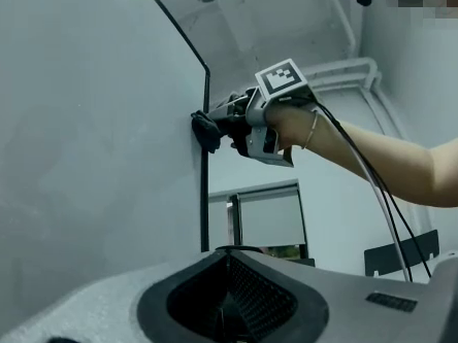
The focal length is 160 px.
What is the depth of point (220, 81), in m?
2.18
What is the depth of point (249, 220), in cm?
175.8
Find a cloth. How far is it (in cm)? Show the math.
Pixel: (204, 131)
Edges: (191, 118), (219, 146)
Apparent size = √((219 − 191)² + (146 − 118)²) = 40 px
Real size ≈ 7.7 cm
Distance = focal length × real size / apparent size = 160 × 7.7 / 40 = 30.8 cm
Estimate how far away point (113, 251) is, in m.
0.11
